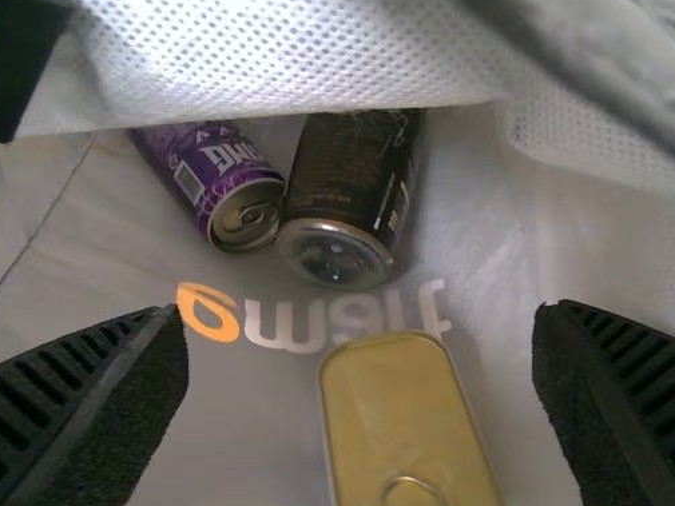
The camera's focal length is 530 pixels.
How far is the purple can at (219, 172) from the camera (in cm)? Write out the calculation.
True size ≈ 4.3 cm
Endpoints: (188, 196), (253, 147)
Size in pixels = √((253 - 188)² + (196 - 147)²) = 81 px
Distance = focal length × true size / size in pixels = 530 × 4.3 / 81 = 28.1 cm
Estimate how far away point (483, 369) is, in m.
0.27
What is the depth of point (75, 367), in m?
0.09
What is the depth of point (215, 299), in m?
0.29
